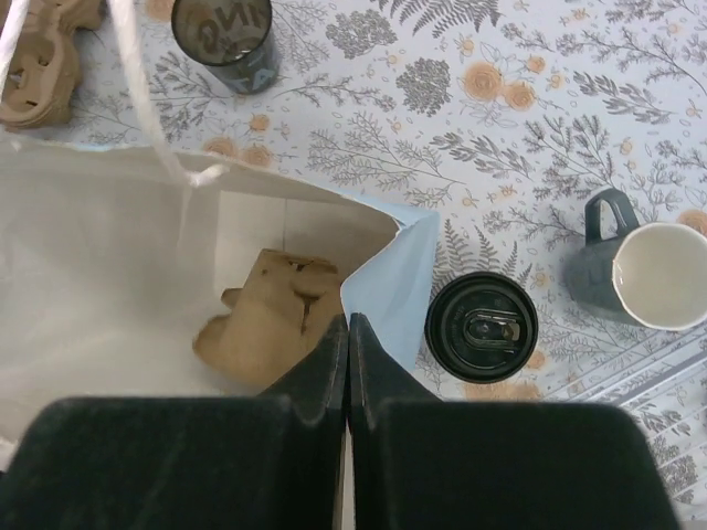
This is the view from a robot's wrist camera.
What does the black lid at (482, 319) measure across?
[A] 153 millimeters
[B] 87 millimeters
B

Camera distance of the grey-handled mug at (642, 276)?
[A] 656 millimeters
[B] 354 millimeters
B

